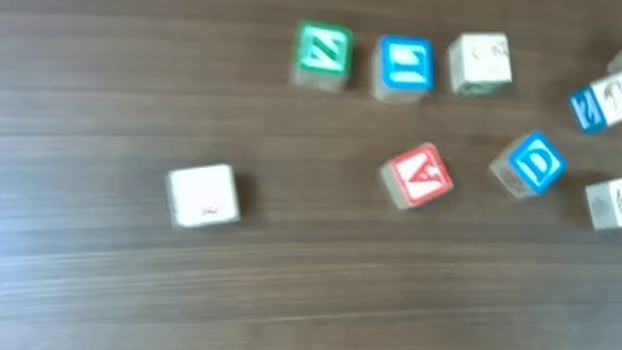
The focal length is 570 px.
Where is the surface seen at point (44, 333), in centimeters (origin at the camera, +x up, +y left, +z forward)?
(-8.8, 14.5, 33.5)

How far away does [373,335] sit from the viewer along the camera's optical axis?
1.129 feet

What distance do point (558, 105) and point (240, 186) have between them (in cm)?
22.1

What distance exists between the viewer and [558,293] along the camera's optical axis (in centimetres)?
35.5

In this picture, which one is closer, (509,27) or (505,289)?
(505,289)

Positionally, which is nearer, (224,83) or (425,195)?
(425,195)

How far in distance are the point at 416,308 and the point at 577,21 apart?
9.21 inches

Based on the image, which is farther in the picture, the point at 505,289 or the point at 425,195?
the point at 505,289

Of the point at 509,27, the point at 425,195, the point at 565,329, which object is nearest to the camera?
the point at 425,195

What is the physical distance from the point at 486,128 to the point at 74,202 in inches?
10.08

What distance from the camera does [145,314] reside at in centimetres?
33.9

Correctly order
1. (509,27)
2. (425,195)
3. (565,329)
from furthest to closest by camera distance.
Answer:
(509,27) → (565,329) → (425,195)

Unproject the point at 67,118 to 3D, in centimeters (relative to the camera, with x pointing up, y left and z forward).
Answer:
(3.3, 13.9, 35.4)

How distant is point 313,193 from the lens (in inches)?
13.99

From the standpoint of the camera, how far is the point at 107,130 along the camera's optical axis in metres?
0.35

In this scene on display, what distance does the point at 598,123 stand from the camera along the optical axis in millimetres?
357

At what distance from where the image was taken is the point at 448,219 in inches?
14.08

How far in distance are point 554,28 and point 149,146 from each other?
0.28 meters

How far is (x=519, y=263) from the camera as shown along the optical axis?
35.6 cm

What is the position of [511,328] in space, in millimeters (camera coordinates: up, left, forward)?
(-99, -129, 349)

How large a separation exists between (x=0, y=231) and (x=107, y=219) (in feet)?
0.18

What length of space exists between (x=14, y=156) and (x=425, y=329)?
26.0cm

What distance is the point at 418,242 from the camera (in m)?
0.35
